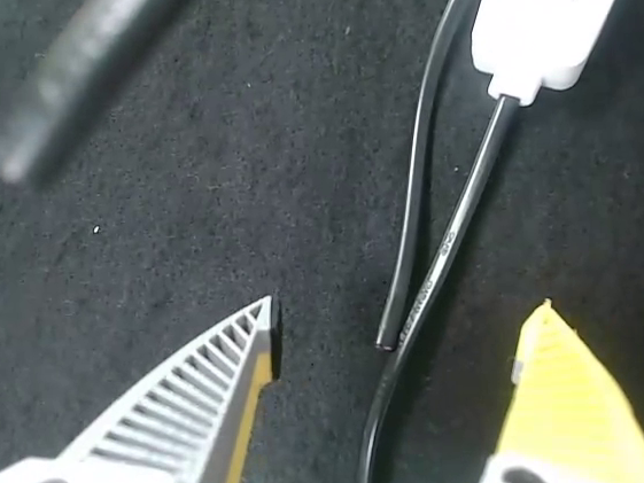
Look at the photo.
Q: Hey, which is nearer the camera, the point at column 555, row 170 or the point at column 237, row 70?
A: the point at column 555, row 170
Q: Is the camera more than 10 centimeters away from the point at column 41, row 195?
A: yes
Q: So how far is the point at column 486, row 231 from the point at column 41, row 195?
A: roughly 14.6 centimeters
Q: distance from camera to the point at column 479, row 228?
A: roughly 13.7 centimeters
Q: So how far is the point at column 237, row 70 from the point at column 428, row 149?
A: roughly 6.7 centimeters
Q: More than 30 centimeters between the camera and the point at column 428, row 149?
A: no
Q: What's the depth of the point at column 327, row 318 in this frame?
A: roughly 14.4 centimeters
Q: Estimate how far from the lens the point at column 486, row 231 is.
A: roughly 13.6 centimeters
